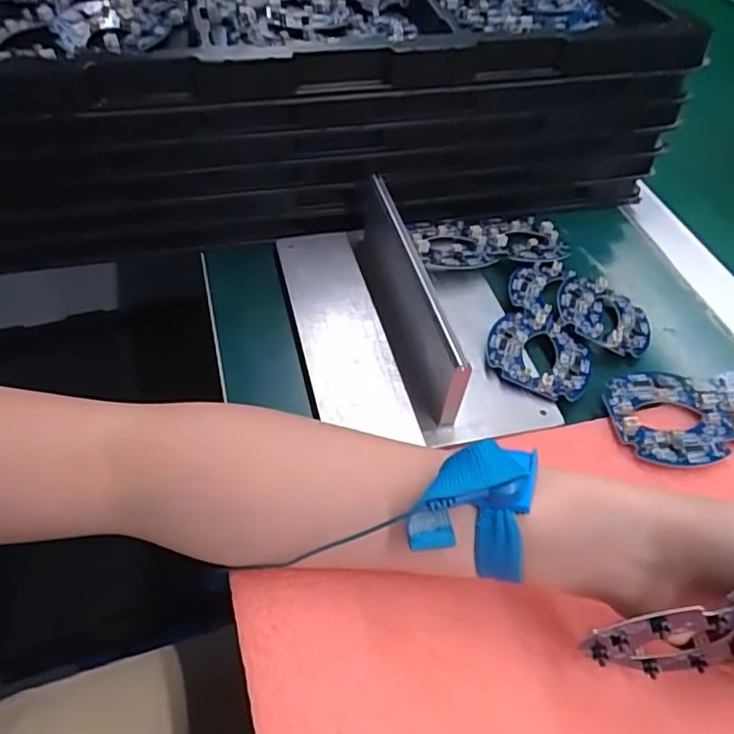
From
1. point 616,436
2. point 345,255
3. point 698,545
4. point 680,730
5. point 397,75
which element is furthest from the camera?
point 345,255

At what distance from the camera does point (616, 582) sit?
222 mm

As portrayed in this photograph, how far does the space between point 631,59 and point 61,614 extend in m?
0.729

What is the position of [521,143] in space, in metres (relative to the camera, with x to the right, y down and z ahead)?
(0.113, -0.163, 0.445)

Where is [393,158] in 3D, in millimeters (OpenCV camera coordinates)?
(18, -147, 425)

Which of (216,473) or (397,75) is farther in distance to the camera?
(397,75)

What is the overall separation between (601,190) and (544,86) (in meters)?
0.121

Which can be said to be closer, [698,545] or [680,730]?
[698,545]

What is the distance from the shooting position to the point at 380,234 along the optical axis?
445mm

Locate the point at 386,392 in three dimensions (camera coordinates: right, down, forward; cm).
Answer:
(1.1, 1.6, 34.8)

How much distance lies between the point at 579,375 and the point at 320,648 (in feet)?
0.741

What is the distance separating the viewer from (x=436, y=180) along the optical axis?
0.448 meters

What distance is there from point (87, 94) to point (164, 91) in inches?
1.71

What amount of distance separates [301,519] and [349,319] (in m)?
0.171

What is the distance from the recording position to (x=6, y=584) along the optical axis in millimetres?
599

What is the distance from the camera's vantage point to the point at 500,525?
22.9cm

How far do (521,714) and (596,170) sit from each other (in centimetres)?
40.8

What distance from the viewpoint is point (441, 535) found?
227 mm

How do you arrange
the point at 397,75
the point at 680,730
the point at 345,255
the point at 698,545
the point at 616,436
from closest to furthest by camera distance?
the point at 698,545 < the point at 680,730 < the point at 616,436 < the point at 397,75 < the point at 345,255

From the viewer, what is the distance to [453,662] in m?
0.251

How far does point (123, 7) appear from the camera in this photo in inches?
16.74

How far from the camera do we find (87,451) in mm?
245

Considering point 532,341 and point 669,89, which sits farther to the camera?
point 669,89
